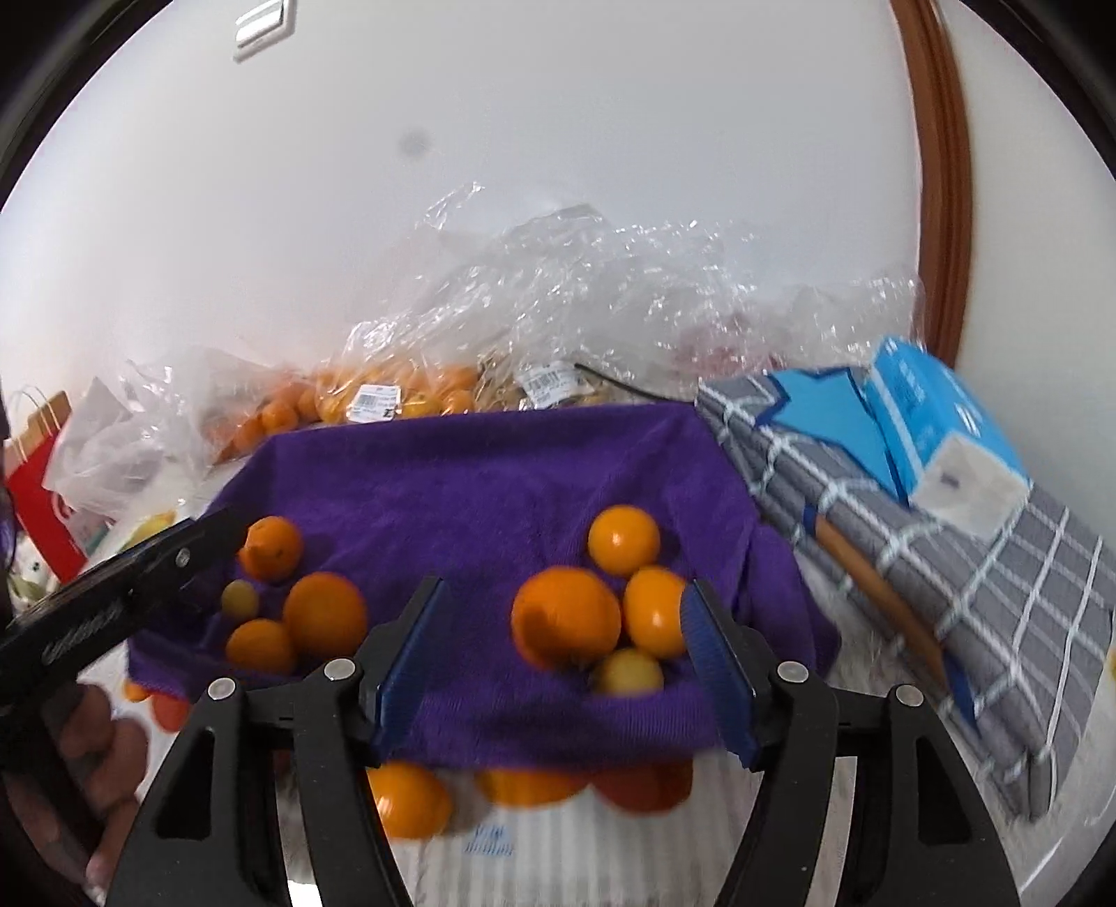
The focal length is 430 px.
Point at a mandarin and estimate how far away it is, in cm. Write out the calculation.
Position in the image: (626, 534)
Edges: (592, 557), (654, 521)
Size in pixels = sqrt((654 - 592)^2 + (557 - 521)^2) = 72 px
Actual size: about 3.4 cm
Depth = focal length * actual size / size in pixels = 430 * 3.4 / 72 = 20.3 cm
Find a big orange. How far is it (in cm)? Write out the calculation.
Position in the image: (563, 612)
Edges: (511, 626), (618, 605)
Size in pixels = sqrt((618 - 511)^2 + (626 - 605)^2) = 109 px
Actual size: about 4.1 cm
Depth = focal length * actual size / size in pixels = 430 * 4.1 / 109 = 16.2 cm
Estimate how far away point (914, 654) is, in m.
0.133
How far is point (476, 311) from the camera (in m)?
0.371
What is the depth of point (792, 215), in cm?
35.2
